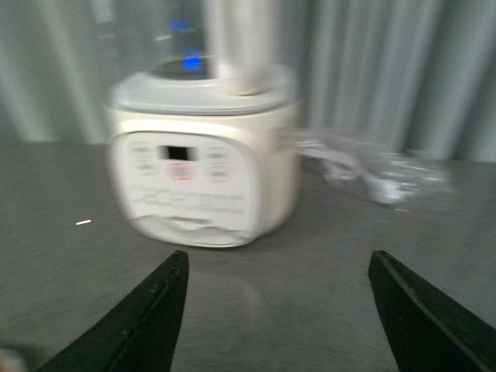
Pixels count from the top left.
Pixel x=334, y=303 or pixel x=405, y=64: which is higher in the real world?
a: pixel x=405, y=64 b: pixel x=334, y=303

a

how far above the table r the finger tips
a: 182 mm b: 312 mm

a

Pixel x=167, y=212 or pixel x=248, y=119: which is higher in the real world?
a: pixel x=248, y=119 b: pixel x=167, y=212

a

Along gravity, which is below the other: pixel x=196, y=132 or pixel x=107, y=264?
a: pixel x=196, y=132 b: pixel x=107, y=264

b

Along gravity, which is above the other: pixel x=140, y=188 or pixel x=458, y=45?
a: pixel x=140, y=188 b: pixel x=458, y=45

b

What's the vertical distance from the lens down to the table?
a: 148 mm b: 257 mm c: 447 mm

b

